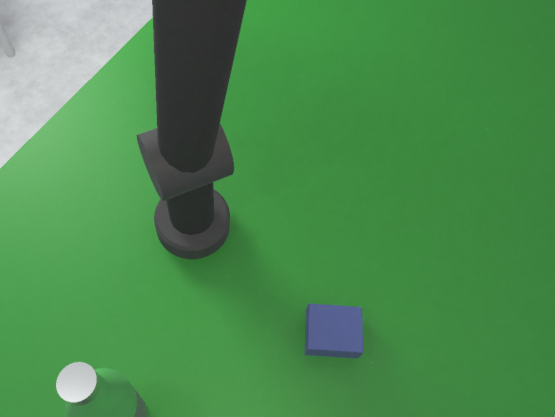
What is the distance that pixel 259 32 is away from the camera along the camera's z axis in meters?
0.929

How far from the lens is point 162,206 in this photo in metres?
0.731

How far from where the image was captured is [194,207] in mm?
653

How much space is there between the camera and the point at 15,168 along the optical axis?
778 millimetres

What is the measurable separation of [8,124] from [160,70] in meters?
1.496

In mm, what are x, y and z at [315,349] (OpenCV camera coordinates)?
(44, 165, 668)

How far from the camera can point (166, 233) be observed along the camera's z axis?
71.4cm

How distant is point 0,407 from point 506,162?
0.743 metres

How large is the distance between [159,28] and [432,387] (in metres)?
0.537

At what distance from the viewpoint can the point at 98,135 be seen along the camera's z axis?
813 mm

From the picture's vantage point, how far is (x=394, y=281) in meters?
0.748

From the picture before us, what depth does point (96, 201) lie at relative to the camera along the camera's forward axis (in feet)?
2.510

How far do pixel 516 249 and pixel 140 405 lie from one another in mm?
531

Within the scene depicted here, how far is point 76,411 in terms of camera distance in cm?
48.3

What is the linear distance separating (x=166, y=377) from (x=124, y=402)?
0.161 m

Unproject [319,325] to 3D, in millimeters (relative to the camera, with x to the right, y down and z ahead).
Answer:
(50, 139, 681)

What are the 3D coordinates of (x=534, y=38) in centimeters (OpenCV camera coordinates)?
(44.1, -29.1, 97.5)
